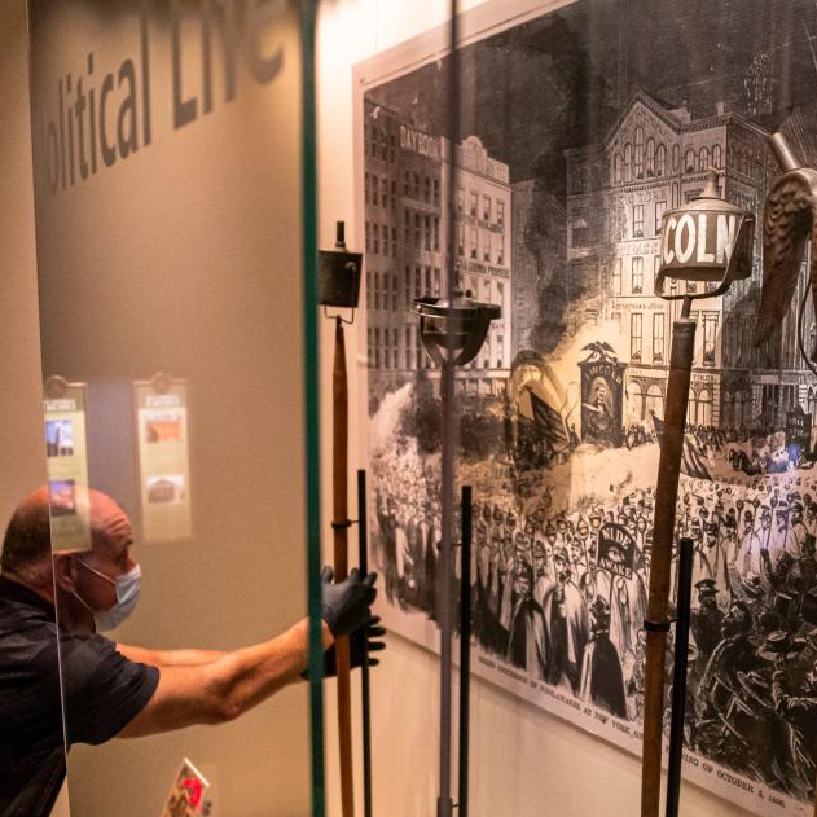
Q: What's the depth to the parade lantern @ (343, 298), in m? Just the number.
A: 2.97
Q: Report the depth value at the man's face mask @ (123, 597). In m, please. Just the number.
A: 2.63
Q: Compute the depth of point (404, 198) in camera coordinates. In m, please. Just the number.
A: 3.35
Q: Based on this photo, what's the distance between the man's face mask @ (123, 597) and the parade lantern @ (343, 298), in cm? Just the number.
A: 82
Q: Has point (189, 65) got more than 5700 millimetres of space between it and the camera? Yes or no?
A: No.
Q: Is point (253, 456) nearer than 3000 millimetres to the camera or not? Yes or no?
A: Yes.
